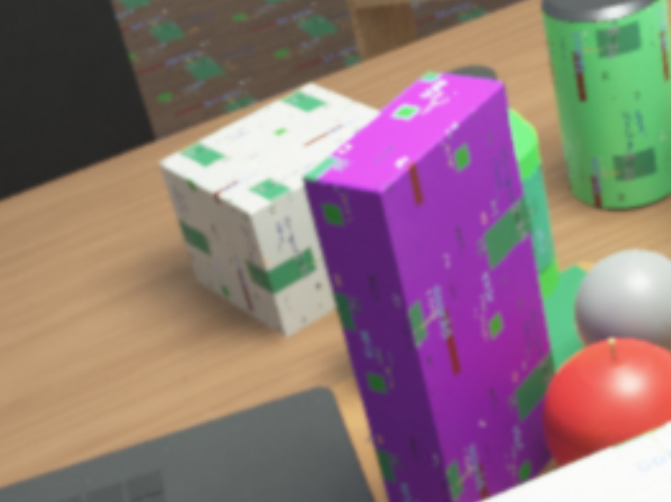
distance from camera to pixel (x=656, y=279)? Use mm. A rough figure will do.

665 millimetres

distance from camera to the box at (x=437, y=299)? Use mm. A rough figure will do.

564 millimetres

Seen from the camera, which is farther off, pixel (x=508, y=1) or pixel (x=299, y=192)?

pixel (x=508, y=1)

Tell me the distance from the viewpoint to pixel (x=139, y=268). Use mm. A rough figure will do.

886 millimetres

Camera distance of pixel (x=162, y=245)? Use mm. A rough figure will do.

903 millimetres

